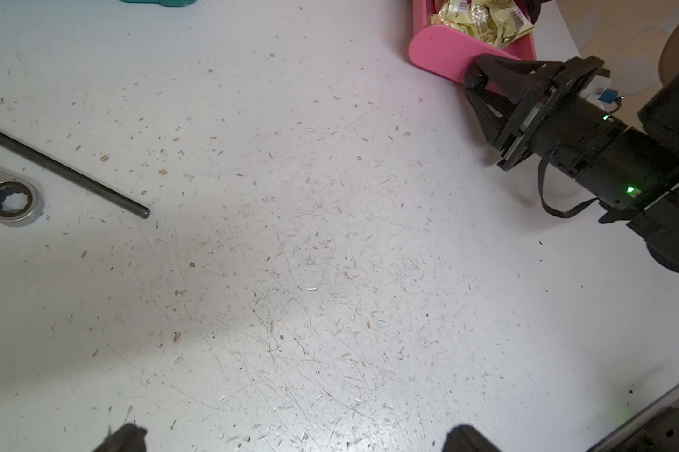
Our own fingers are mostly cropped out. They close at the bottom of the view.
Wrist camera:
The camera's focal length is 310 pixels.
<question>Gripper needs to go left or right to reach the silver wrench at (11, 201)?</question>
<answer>Left.</answer>
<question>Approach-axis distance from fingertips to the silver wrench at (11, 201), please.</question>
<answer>162 millimetres.</answer>
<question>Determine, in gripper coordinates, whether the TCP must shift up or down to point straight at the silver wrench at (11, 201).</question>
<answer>Up.</answer>
